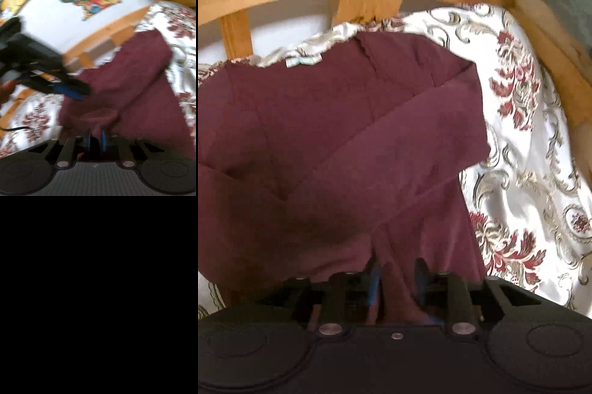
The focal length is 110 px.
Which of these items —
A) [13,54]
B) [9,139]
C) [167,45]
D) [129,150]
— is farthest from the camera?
[9,139]

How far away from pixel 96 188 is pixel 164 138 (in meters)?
0.16

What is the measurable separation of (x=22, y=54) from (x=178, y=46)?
0.32 metres

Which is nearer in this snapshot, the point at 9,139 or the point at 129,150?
the point at 129,150

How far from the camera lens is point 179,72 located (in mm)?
201

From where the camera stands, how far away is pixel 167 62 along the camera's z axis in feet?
0.71

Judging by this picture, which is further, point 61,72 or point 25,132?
point 25,132

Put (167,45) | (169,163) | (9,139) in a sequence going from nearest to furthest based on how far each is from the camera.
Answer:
(169,163) → (167,45) → (9,139)

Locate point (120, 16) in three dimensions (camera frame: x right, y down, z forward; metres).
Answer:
(0.112, -0.409, 0.440)

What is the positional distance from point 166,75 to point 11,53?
30.1 cm

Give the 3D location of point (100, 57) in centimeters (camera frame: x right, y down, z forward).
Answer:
(1.5, -20.1, 53.3)

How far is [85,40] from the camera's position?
47.0 cm

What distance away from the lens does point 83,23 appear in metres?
0.48

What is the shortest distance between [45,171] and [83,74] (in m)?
0.48

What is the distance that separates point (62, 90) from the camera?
131 mm

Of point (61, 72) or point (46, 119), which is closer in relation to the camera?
point (61, 72)

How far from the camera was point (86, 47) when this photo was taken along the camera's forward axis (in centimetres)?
48.9

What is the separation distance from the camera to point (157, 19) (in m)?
0.27

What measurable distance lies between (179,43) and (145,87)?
0.513 feet

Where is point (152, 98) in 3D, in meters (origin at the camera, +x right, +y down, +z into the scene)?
(0.113, 0.000, 0.213)

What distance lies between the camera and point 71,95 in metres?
0.14

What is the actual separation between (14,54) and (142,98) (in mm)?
241

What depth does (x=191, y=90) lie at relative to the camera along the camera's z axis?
0.529 feet
